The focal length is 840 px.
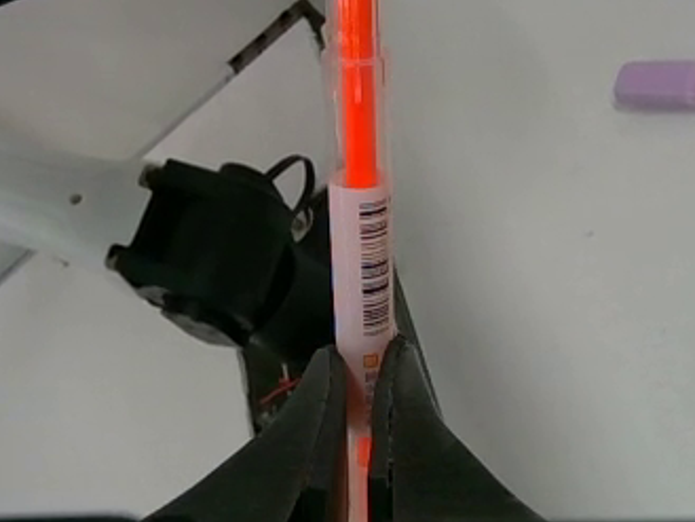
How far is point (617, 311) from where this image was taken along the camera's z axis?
15.91 inches

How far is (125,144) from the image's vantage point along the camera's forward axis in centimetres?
81.2

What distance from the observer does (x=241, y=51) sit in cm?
75.2

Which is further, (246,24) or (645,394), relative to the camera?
(246,24)

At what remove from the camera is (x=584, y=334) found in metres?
0.412

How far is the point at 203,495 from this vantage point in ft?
0.277

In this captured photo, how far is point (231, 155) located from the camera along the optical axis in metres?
0.695

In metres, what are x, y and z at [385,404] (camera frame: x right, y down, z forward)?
(0.005, 0.019, 0.113)

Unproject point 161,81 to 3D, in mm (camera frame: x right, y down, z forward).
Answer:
(-167, -162, 763)

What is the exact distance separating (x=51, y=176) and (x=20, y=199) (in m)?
0.019

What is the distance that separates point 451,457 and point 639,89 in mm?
385

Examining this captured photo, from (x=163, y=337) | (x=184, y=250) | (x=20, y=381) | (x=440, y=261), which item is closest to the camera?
(x=184, y=250)

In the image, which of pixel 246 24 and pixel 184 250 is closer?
pixel 184 250

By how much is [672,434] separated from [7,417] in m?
0.607

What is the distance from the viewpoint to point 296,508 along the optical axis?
7.9cm

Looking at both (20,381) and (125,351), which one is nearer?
(125,351)

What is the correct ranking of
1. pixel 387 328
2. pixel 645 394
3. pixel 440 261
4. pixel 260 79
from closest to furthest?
pixel 387 328 < pixel 645 394 < pixel 440 261 < pixel 260 79

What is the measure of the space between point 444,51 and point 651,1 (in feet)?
0.494

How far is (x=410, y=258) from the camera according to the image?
20.21 inches

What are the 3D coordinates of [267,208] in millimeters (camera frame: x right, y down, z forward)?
(-41, -27, 436)

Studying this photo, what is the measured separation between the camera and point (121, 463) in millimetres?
622

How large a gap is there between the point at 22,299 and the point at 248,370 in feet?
1.237

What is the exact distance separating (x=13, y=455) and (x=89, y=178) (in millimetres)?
389
